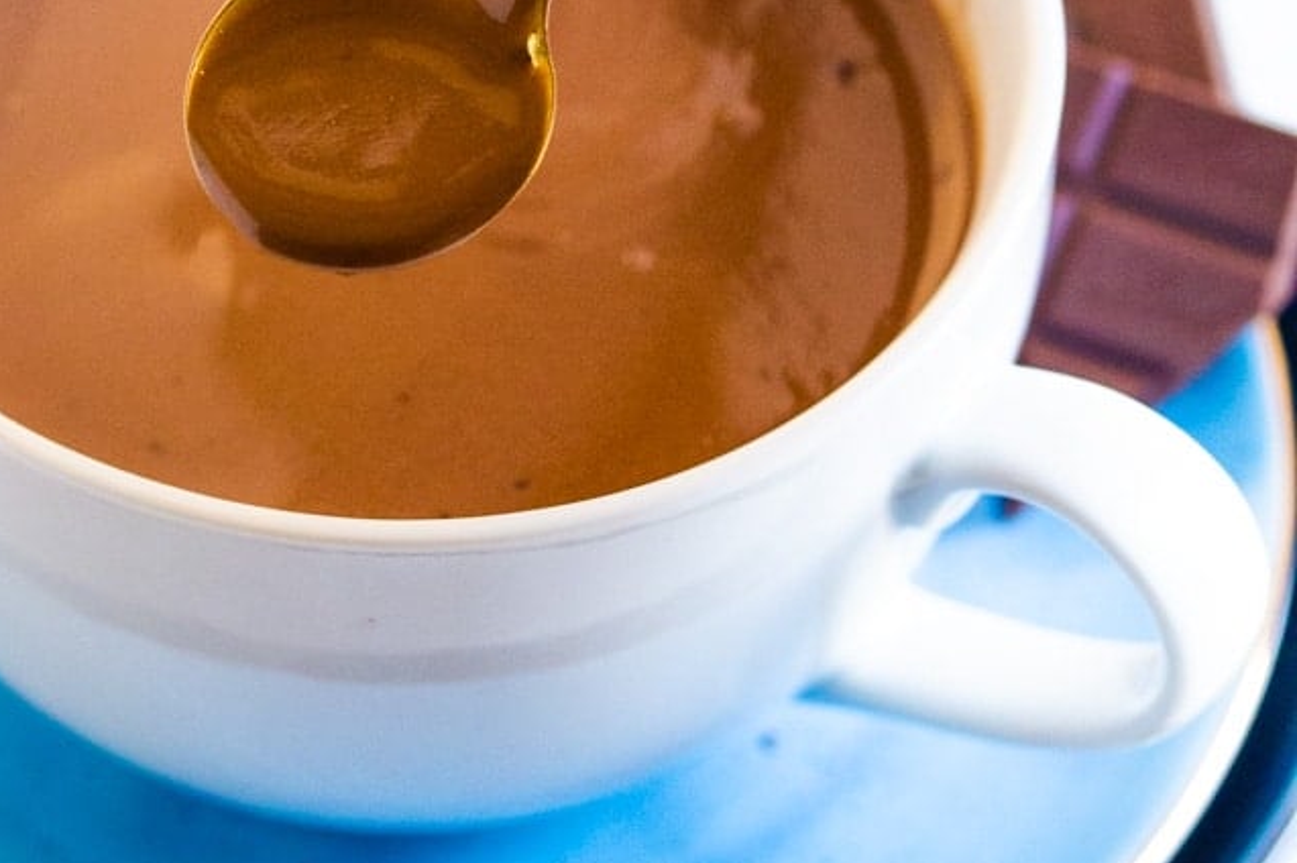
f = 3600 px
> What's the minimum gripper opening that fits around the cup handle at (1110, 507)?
3 cm
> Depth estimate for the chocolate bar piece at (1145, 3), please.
32 cm
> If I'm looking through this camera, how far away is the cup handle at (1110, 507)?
25 cm
